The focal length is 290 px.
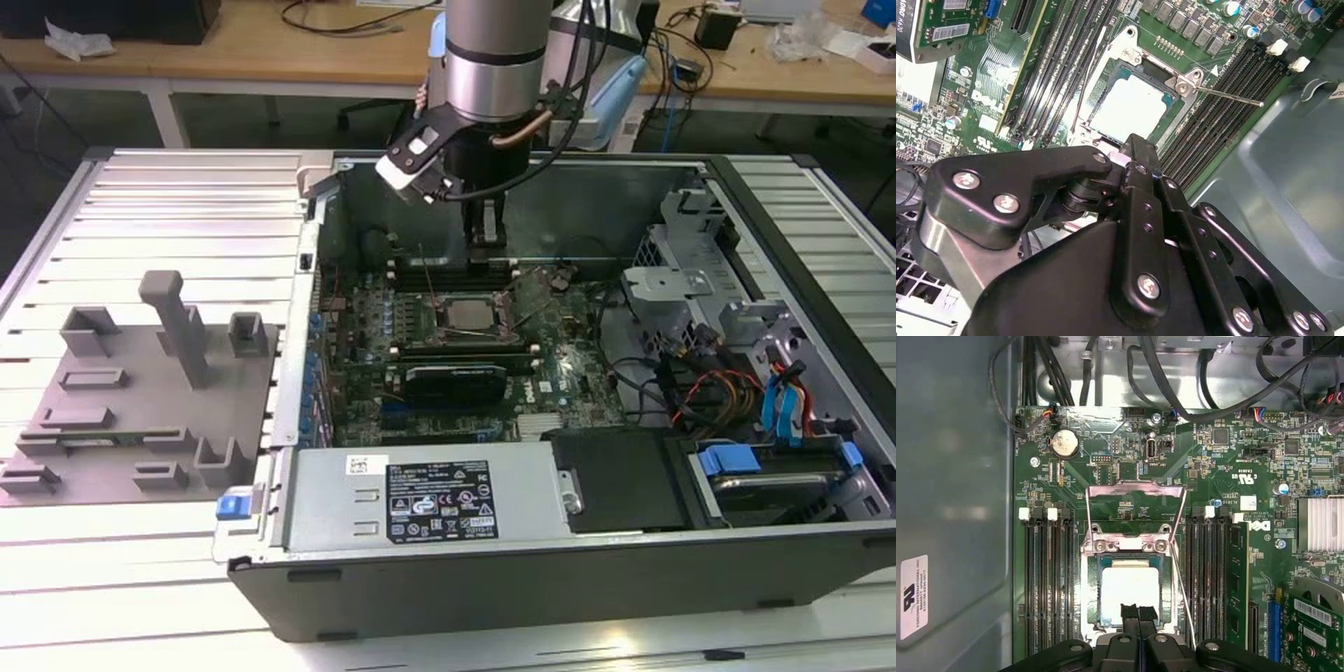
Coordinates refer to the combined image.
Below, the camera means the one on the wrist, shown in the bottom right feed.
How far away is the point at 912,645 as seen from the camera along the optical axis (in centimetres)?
11.7

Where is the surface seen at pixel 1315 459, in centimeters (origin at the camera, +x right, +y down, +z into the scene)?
(16.0, -3.6, 23.5)

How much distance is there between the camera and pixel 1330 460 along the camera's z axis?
0.235m

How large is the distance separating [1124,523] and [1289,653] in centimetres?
15.4

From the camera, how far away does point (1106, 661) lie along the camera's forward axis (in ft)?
0.317

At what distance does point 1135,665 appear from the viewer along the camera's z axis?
0.314 ft

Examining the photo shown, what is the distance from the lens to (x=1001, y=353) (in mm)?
205

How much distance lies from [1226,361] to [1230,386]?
0.021 meters

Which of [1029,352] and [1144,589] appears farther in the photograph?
[1029,352]

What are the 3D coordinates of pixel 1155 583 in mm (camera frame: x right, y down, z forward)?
(27, 61, 222)

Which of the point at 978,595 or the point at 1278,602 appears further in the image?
the point at 1278,602

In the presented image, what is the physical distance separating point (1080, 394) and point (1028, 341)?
6.2 centimetres

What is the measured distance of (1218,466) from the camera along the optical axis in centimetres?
23.3

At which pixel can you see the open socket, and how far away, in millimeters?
(1126,544), 224 millimeters

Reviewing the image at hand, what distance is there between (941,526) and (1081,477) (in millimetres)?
113

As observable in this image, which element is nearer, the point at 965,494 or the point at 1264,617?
the point at 965,494

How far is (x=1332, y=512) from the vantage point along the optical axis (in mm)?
224

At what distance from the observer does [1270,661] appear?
3.84 inches
